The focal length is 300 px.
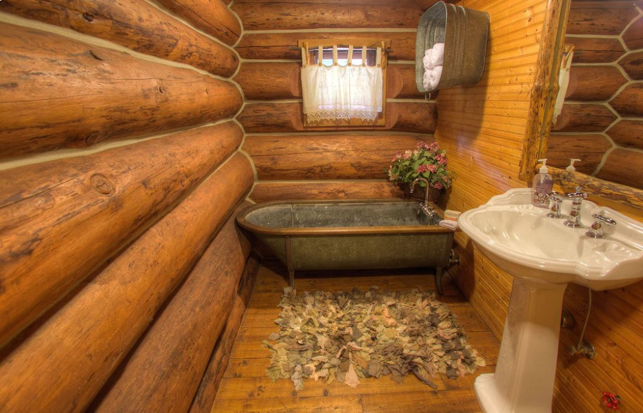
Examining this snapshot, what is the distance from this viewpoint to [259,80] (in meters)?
2.96

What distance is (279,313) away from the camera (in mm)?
2471

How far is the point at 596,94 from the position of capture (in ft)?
4.44

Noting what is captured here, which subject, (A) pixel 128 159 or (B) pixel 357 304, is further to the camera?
(B) pixel 357 304

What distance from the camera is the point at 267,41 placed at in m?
2.88

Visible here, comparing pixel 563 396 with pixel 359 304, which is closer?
pixel 563 396

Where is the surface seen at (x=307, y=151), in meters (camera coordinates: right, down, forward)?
(-0.15, -0.58, 3.14)

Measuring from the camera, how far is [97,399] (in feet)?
3.33

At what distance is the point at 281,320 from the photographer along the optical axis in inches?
92.6

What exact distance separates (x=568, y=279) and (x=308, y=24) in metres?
2.82

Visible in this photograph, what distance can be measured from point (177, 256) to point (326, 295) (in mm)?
1480

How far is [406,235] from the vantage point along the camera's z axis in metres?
2.43

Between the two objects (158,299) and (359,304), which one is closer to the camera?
(158,299)

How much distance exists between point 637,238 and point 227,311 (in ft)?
6.93

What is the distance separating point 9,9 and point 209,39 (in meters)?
1.60

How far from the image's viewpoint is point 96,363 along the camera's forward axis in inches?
36.0

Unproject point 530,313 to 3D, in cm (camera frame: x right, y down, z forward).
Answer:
(96, 49, 138)

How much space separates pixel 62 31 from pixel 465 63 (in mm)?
2265

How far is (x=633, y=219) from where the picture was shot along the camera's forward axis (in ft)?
3.91

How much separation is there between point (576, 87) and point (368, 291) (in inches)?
77.7

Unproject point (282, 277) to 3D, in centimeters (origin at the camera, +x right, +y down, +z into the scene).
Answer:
(-38, 70, 296)

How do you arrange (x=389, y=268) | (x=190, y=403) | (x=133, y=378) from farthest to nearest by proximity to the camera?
(x=389, y=268) → (x=190, y=403) → (x=133, y=378)

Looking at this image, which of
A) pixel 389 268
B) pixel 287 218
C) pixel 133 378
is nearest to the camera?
pixel 133 378
